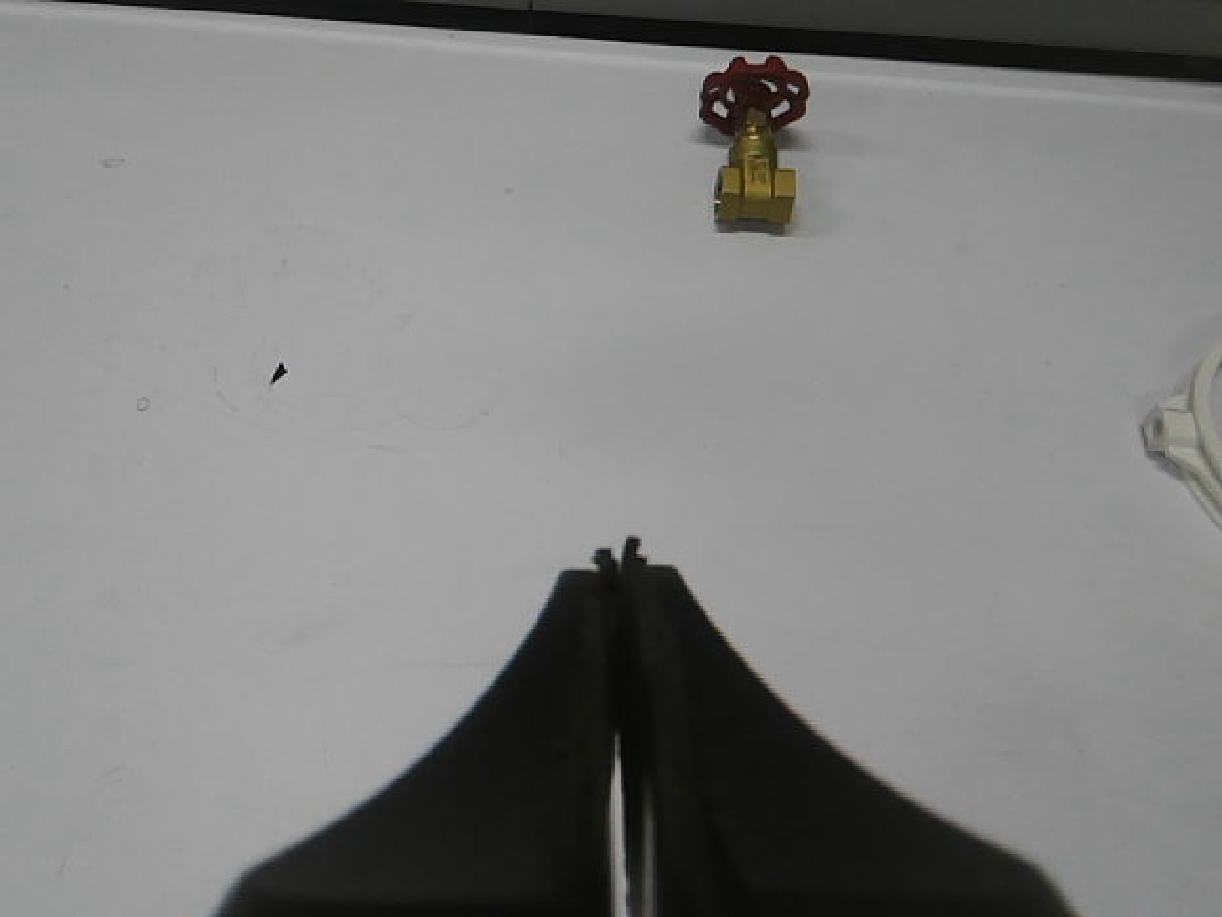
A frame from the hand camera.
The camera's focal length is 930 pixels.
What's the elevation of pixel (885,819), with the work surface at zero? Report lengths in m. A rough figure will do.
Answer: Relative to the work surface, the height of pixel (885,819) is 0.25 metres.
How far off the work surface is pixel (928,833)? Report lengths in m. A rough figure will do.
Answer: Pixel (928,833) is 0.25 metres above the work surface.
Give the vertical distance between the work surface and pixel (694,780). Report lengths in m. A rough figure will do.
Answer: Measured up from the work surface, pixel (694,780) is at 0.24 metres.
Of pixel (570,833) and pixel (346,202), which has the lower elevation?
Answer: The one that's lower is pixel (346,202).
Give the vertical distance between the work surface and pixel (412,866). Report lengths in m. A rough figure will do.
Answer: Pixel (412,866) is 0.25 metres above the work surface.
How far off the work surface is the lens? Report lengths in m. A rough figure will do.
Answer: The camera is 0.32 metres above the work surface.
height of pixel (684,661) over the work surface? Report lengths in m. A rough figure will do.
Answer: Pixel (684,661) is 0.23 metres above the work surface.
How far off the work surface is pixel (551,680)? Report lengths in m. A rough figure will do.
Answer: Measured up from the work surface, pixel (551,680) is at 0.23 metres.
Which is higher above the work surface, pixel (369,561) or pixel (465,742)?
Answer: The one that's higher is pixel (465,742).
